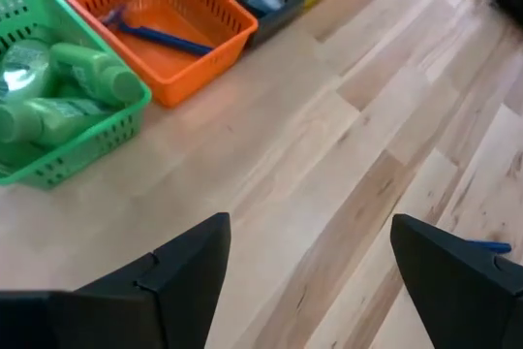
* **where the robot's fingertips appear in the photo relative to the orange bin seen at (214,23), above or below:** below
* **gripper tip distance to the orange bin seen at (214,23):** 0.285 m
